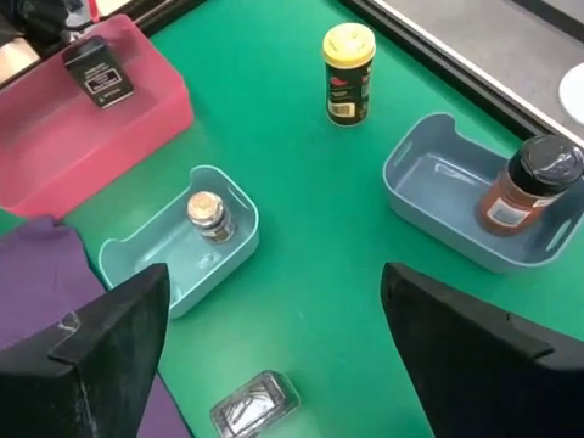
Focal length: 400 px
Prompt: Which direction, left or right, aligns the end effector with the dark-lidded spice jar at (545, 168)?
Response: right

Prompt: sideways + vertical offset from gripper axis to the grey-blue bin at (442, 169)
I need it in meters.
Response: right by 0.194 meters / down by 0.043 meters

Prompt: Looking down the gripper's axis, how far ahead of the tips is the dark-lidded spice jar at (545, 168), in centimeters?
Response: 19.0 centimeters

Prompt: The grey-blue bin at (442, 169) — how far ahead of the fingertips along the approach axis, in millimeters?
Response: 311 millimeters

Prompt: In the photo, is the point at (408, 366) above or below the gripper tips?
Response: below

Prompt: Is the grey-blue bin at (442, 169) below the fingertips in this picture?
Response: no

